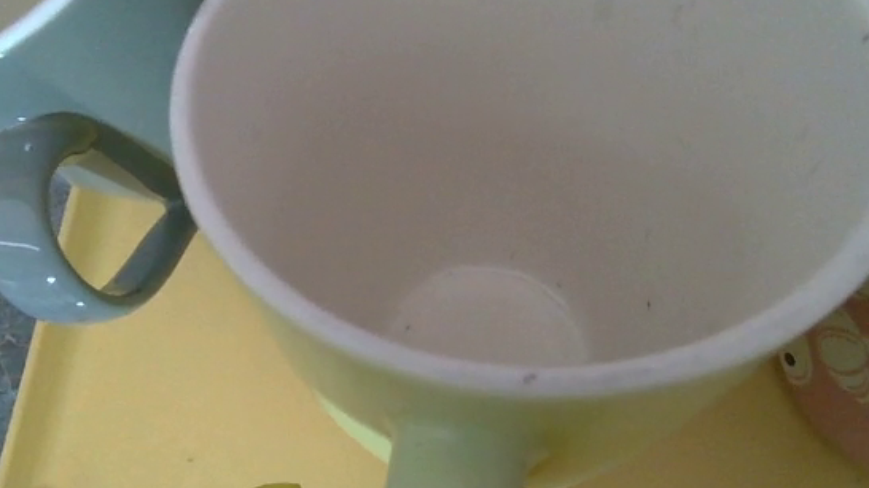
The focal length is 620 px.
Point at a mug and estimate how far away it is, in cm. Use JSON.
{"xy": [513, 158], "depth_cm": 12.2}
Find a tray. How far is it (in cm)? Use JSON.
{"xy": [156, 412], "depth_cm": 18.3}
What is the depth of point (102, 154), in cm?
12.0
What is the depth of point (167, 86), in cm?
11.9
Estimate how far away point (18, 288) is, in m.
0.103
